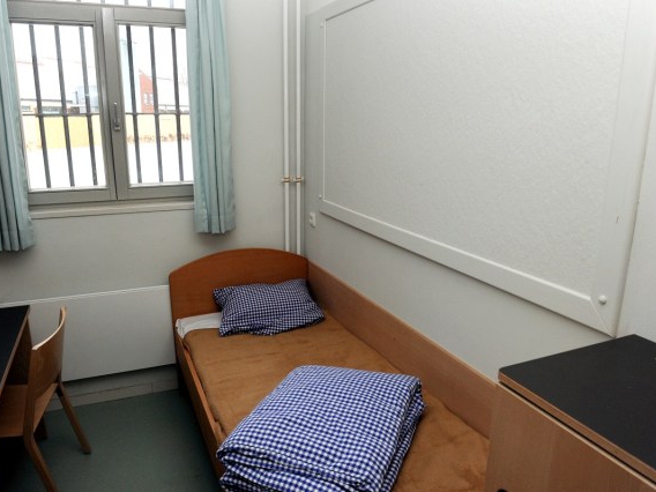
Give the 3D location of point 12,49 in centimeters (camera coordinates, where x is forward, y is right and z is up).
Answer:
(240, -151, 94)

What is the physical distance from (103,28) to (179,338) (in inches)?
66.0

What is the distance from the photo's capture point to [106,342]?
2832 millimetres

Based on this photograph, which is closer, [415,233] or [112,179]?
[415,233]

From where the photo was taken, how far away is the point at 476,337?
1801 mm

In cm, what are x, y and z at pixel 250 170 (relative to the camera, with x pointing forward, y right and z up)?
(305, -47, 46)

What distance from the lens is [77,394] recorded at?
2885 millimetres

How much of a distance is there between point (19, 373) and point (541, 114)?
2.56 m

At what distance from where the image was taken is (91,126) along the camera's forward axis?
8.91 ft

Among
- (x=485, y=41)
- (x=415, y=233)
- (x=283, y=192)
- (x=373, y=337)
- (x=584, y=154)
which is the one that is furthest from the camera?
(x=283, y=192)

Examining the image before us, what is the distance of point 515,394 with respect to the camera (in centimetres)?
105

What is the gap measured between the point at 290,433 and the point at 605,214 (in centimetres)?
108

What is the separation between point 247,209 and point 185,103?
706mm

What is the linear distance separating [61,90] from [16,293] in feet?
3.61

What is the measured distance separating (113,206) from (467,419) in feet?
6.97

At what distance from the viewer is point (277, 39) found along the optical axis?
9.66ft

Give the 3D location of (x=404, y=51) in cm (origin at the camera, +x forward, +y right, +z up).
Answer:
(204, 31, 78)

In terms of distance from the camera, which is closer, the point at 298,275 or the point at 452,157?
the point at 452,157

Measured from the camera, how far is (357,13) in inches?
92.7

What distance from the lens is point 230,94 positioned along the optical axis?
2884 millimetres

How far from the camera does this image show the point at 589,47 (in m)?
1.30

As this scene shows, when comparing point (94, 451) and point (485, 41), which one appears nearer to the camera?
point (485, 41)

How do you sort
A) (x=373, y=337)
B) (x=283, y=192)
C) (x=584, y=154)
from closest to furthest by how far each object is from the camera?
(x=584, y=154) < (x=373, y=337) < (x=283, y=192)
